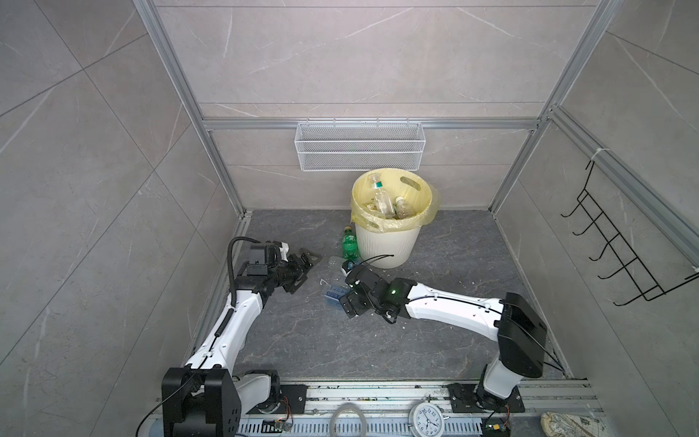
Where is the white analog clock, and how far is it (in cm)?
(427, 418), 68.7 cm
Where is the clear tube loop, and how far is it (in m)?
(335, 412), 0.697 m
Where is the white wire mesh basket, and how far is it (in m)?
(312, 148), 0.908 m
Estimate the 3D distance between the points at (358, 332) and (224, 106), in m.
0.89
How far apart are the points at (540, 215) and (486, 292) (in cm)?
35.0
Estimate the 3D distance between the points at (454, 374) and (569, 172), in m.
0.74
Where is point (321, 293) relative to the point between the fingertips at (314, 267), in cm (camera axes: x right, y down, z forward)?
1.3, 10.2, 8.6
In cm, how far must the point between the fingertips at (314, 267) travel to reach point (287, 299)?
21.1
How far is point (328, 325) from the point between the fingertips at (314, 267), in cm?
21.7
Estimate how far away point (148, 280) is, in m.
0.72
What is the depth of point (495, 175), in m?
1.14
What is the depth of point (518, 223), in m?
1.10
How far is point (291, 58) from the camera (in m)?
0.79
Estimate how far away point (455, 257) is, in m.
1.07
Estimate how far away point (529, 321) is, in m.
0.47
